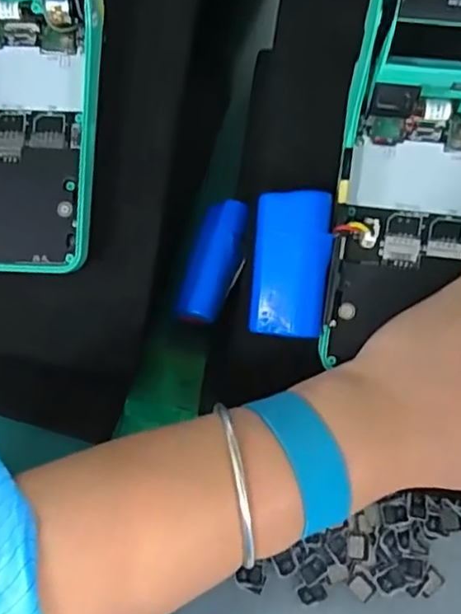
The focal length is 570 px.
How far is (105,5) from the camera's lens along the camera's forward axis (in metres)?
0.301

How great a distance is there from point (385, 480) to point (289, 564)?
94 millimetres

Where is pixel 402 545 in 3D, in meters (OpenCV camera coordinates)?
(0.090, 0.127, 0.306)

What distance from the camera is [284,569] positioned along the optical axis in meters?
0.300

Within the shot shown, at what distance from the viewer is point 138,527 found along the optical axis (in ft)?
0.626

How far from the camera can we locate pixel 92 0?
274mm

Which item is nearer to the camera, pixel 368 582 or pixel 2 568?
pixel 2 568

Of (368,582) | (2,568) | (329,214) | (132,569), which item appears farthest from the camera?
(368,582)

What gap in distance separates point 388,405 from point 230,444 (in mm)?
70

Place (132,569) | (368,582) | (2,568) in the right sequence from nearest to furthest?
(2,568), (132,569), (368,582)

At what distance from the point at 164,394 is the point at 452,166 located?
0.602 feet

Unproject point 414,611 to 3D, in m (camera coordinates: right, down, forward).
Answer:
(0.095, 0.158, 0.299)

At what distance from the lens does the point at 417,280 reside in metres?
0.280

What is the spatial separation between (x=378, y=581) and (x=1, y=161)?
289 millimetres

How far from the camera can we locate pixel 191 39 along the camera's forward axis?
12.10 inches

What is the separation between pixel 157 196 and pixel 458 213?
0.477 ft

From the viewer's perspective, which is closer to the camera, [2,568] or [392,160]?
[2,568]

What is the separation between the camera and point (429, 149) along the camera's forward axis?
28.2 cm

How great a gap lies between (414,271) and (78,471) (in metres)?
0.178

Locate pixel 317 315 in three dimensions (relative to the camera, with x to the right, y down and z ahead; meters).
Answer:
(0.040, 0.004, 0.271)

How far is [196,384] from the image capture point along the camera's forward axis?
12.42 inches

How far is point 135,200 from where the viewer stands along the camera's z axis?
0.294m

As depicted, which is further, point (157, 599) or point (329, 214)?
point (329, 214)
